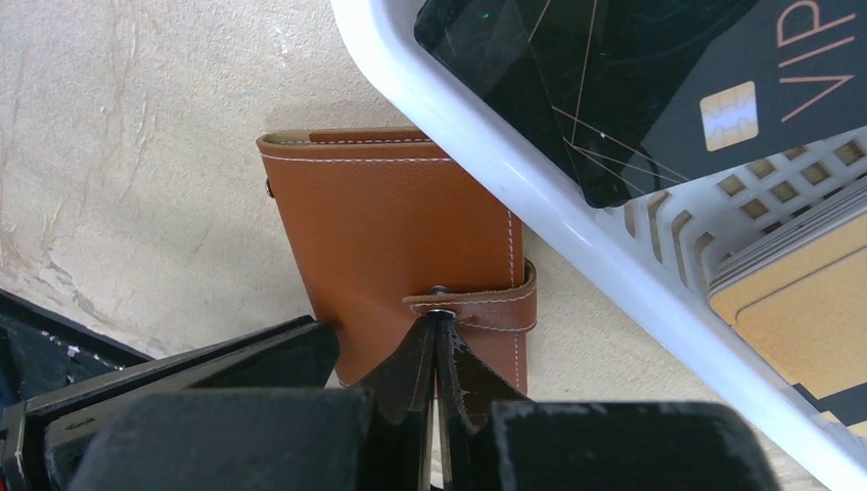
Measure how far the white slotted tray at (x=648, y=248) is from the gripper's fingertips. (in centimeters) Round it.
7 cm
